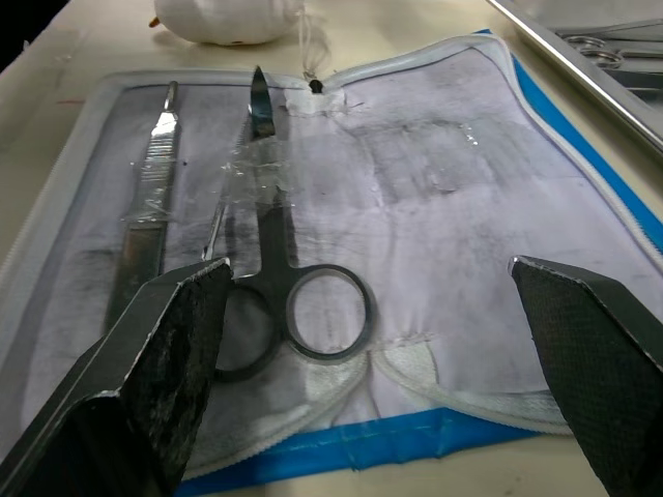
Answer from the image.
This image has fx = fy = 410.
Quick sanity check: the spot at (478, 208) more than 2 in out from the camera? Yes
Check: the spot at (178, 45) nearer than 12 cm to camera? No
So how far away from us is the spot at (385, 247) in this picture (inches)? Looks like 4 in.
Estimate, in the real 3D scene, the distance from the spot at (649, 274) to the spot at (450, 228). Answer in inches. Just about 2 in.
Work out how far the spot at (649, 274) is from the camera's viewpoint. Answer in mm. 98 mm or so.
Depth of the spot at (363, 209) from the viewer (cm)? Depth: 12 cm.
